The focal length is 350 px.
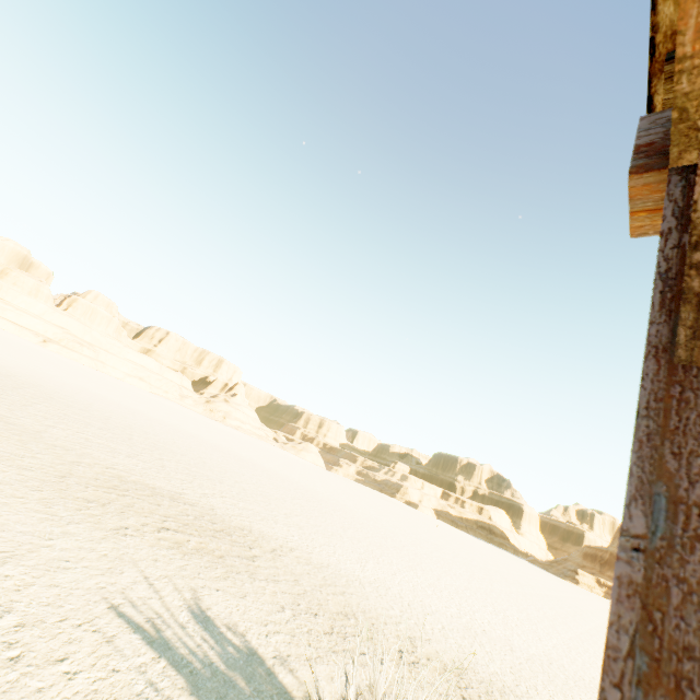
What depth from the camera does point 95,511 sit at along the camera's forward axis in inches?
245

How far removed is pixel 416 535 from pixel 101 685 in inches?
1148

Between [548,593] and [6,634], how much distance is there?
3726cm

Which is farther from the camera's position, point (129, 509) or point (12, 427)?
point (12, 427)

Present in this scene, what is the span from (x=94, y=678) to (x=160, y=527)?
415 centimetres

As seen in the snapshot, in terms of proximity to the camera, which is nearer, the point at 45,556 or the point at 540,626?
the point at 45,556

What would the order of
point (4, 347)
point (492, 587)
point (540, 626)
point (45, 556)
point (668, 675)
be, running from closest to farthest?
1. point (668, 675)
2. point (45, 556)
3. point (540, 626)
4. point (492, 587)
5. point (4, 347)

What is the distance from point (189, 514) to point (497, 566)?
35553 millimetres

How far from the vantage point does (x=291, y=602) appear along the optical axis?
20.0 ft

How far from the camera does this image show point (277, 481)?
22.7m

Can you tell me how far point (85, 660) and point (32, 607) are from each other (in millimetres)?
861

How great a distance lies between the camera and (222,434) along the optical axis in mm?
49656

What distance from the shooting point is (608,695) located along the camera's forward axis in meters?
0.38

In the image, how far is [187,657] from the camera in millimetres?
3672

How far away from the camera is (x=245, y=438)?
75.8 meters

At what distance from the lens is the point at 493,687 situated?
6.28m

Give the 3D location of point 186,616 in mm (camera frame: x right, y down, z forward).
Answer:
(-2040, 3323, 4367)

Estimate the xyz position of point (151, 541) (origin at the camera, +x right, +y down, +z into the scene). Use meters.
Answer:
(-3.40, 3.29, 6.00)

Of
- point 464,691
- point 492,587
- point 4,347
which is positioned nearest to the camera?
point 464,691

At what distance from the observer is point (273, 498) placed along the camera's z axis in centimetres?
1589

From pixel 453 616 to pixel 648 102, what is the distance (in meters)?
12.1

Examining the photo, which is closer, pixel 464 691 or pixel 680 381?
pixel 680 381

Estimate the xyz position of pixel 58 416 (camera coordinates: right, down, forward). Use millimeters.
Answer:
(-10716, 2433, 12867)
